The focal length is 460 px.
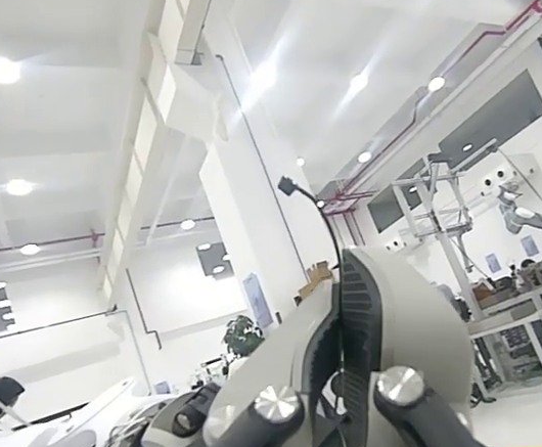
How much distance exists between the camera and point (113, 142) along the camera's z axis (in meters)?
5.407

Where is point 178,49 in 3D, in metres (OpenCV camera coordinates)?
(-0.662, -1.298, 3.828)

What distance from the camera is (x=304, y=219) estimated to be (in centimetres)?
421.5

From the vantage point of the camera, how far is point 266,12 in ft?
14.131

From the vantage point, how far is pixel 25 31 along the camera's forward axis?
3.994 m

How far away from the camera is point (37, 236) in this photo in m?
6.512

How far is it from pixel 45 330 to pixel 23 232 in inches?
53.17

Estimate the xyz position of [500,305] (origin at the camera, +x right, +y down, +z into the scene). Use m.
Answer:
(2.137, 0.764, 3.883)

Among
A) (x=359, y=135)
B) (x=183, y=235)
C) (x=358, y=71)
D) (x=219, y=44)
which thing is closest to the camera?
(x=219, y=44)

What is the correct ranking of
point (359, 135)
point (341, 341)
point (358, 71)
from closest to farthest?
point (341, 341) < point (358, 71) < point (359, 135)

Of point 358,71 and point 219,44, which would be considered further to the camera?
point 358,71

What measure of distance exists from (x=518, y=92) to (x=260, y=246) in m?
4.440

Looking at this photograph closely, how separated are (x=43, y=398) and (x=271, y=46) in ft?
16.933

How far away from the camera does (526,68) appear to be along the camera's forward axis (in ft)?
19.420

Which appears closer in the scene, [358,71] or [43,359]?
[358,71]

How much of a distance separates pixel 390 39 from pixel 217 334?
14.475 feet

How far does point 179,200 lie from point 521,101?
4793 millimetres

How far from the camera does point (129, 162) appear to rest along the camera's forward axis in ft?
18.129

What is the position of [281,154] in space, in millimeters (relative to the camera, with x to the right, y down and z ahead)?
(144, -598, 4353)

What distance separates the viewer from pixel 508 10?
4767 millimetres

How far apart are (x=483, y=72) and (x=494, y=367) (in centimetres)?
386.7

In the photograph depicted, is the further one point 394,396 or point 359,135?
point 359,135

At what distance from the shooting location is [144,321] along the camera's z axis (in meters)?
6.651
